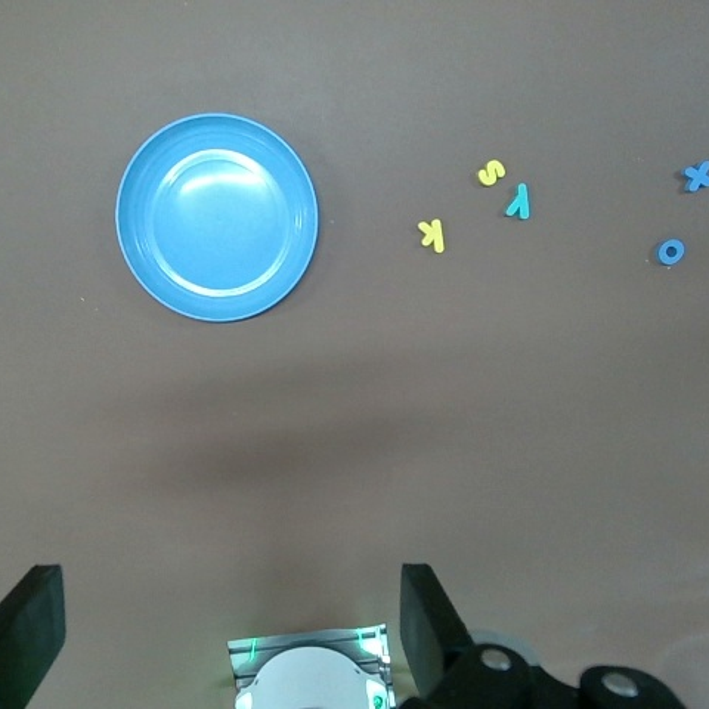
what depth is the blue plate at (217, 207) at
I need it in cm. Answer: 57.0 centimeters
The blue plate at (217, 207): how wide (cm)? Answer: 19.5 centimeters
